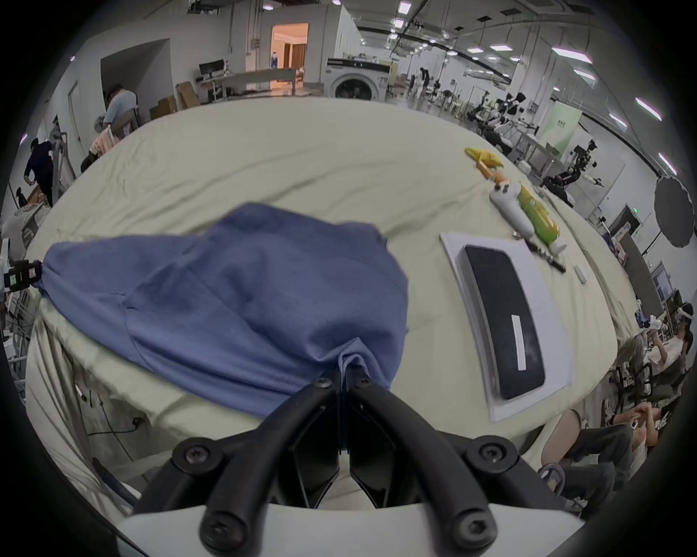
**Question:** At what distance from the camera does pixel (443, 249) appear? [inches]
**Answer:** 8.7 inches.

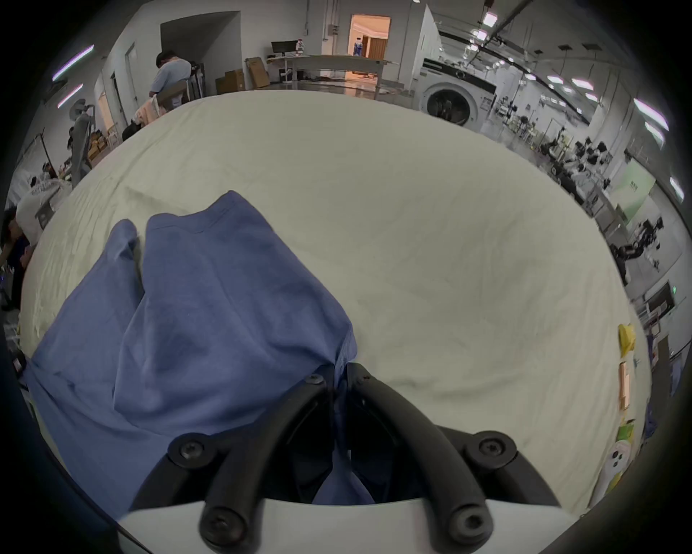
**Question:** At what distance from the camera does pixel (356, 198) appear? [inches]
**Answer:** 7.3 inches.

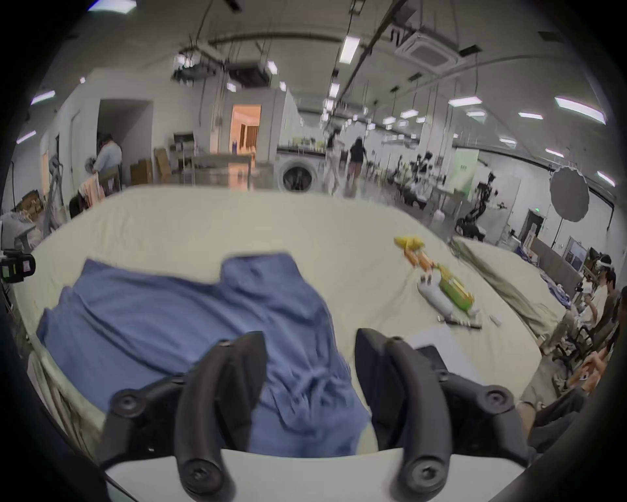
**Question:** At what distance from the camera does pixel (445, 157) appear? [inches]
**Answer:** 201.0 inches.

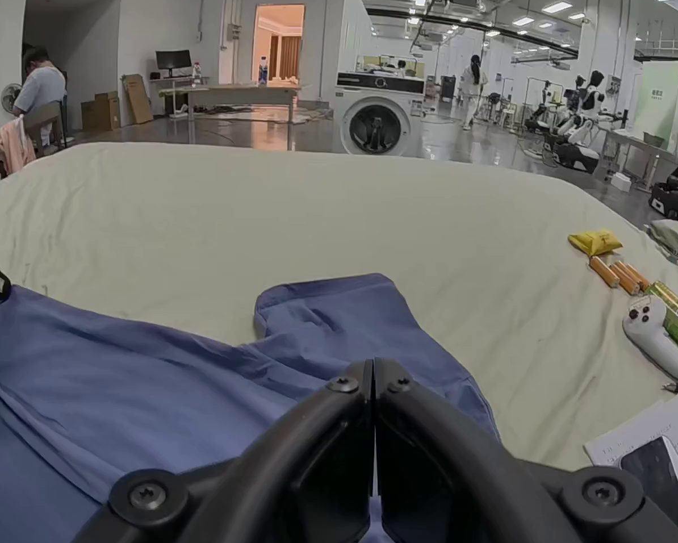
**Question:** At what distance from the camera does pixel (172, 41) appear? [inches]
**Answer:** 184.4 inches.

